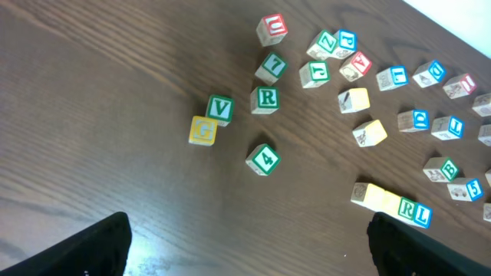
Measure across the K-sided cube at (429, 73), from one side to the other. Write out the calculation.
Real size: about 3.7 cm
Opposite edges: (425, 63), (433, 83)
Size in pixels = sqrt((433 - 425)^2 + (83 - 63)^2) = 22 px
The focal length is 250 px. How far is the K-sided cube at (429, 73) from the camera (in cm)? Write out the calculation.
Depth = focal length * real size / size in pixels = 250 * 3.7 / 22 = 42.0 cm
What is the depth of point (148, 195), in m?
0.302
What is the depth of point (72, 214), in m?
0.278
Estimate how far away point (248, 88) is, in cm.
35.4
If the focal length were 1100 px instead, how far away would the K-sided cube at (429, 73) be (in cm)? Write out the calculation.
Depth = focal length * real size / size in pixels = 1100 * 3.7 / 22 = 185.0 cm
